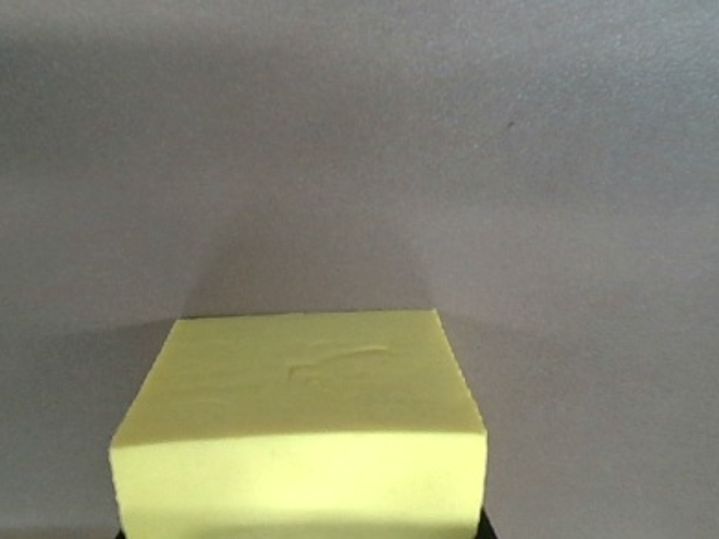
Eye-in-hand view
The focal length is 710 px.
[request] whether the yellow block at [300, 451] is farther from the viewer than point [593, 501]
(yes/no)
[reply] no
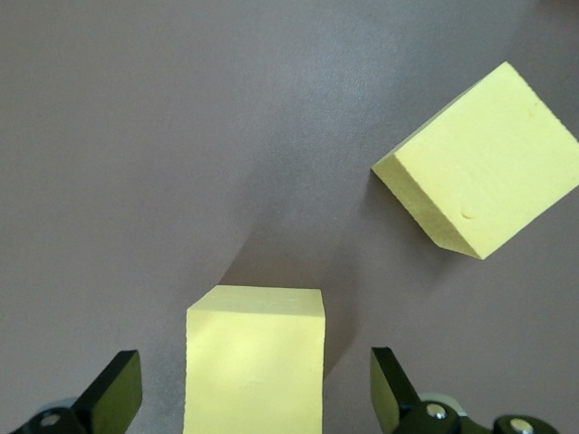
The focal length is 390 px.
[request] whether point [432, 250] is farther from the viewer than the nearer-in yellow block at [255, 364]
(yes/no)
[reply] yes
